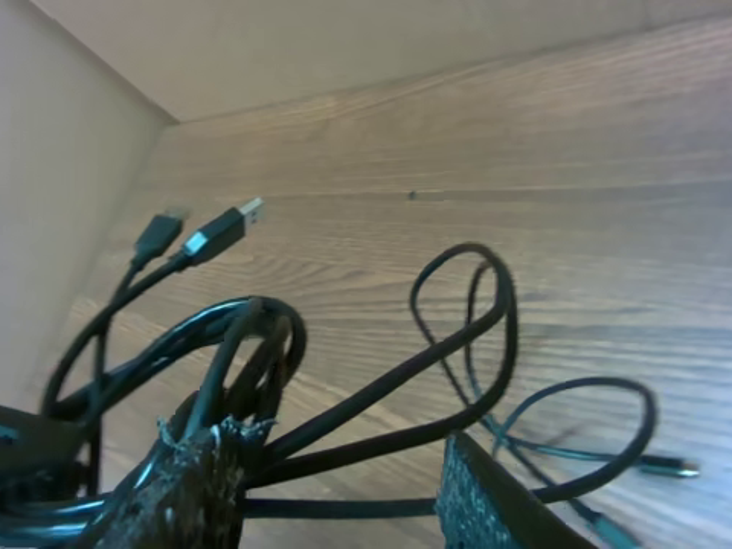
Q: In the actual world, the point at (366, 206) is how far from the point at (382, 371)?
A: 19.1 cm
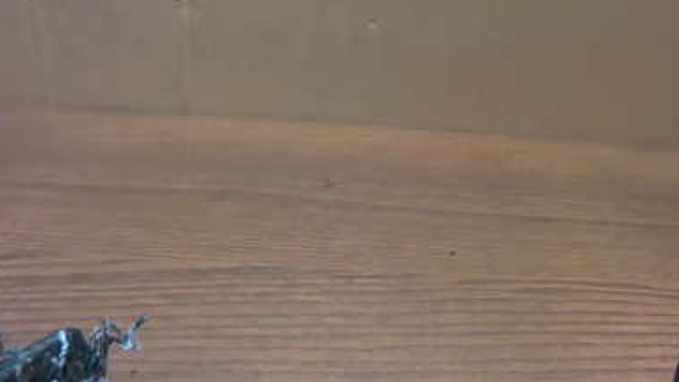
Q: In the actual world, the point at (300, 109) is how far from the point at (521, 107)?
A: 24.2 cm
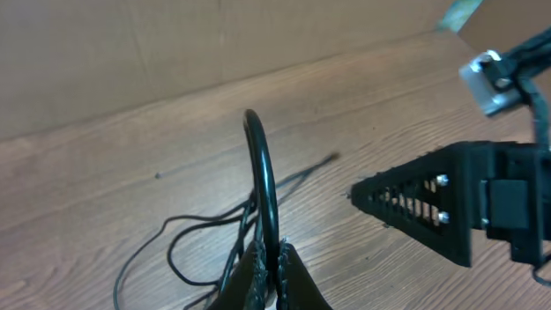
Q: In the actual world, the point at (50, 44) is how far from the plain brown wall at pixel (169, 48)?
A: 17.0 cm
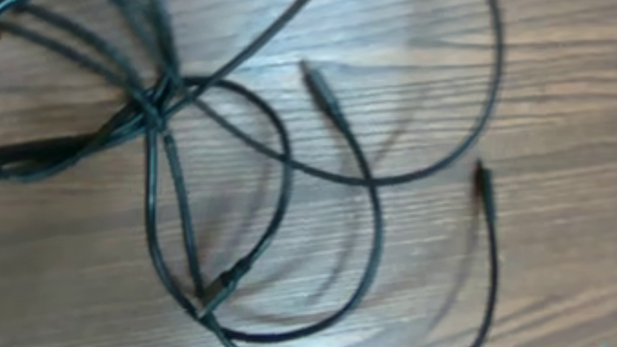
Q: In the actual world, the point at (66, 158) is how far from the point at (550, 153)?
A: 27.3 cm
